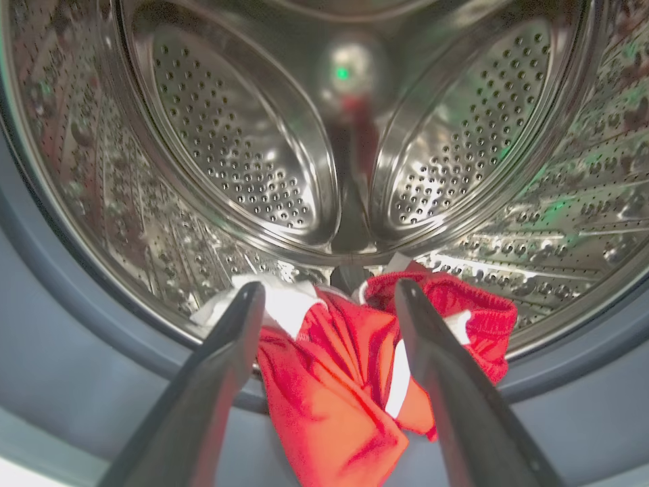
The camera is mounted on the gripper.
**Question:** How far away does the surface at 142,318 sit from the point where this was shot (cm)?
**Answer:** 21.0 cm

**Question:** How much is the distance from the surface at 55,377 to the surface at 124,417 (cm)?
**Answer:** 4.0 cm

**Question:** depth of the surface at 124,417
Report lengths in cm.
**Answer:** 16.2 cm

